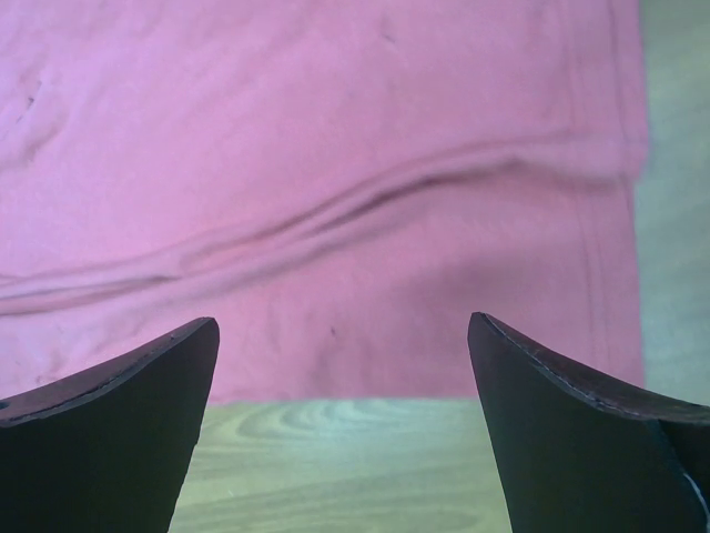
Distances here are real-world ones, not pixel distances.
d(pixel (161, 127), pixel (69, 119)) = 8.4 cm
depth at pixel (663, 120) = 19.3 cm
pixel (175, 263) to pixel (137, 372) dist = 20.8 cm
